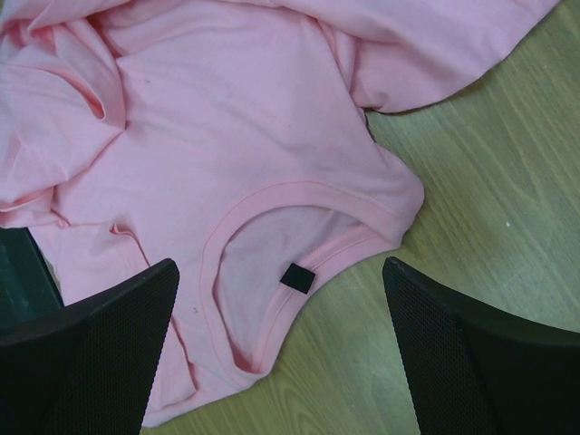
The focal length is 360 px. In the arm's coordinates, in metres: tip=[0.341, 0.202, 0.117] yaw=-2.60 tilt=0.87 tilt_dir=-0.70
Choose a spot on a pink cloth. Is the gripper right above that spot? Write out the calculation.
Pink cloth: pixel (190, 131)
Spot straight below the gripper: (335, 238)
Error right in the picture ≈ -0.113 m
Error up in the picture ≈ 0.080 m
Picture right, in the arm's axes = (cos(yaw), sin(yaw)) = (cos(-2.60), sin(-2.60)) = (-0.857, -0.516)
Picture up, in the arm's axes = (-sin(yaw), cos(yaw)) = (0.516, -0.857)
Move = error right · picture right + error up · picture up = -0.113 · (-0.857, -0.516) + 0.080 · (0.516, -0.857) = (0.138, -0.010) m
Target = tip + move = (0.341, 0.202) + (0.138, -0.010) = (0.479, 0.192) m
Distance to move = √(0.138² + (-0.010)²) = 0.138 m
Lined up (within 0.02 m)? 0.138 ≥ 0.02, so no
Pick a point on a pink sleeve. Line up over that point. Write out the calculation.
Pink sleeve: pixel (61, 91)
Spot straight below the gripper: (335, 238)
Error right in the picture ≈ -0.221 m
Error up in the picture ≈ 0.116 m
Picture right, in the arm's axes = (cos(yaw), sin(yaw)) = (cos(-2.60), sin(-2.60)) = (-0.857, -0.516)
Picture up, in the arm's axes = (-sin(yaw), cos(yaw)) = (0.516, -0.857)
Move = error right · picture right + error up · picture up = -0.221 · (-0.857, -0.516) + 0.116 · (0.516, -0.857) = (0.249, 0.015) m
Target = tip + move = (0.341, 0.202) + (0.249, 0.015) = (0.590, 0.217) m
Distance to move = √(0.249² + 0.015²) = 0.249 m
Lined up to begin with (within 0.02 m)? 0.249 ≥ 0.02, so no
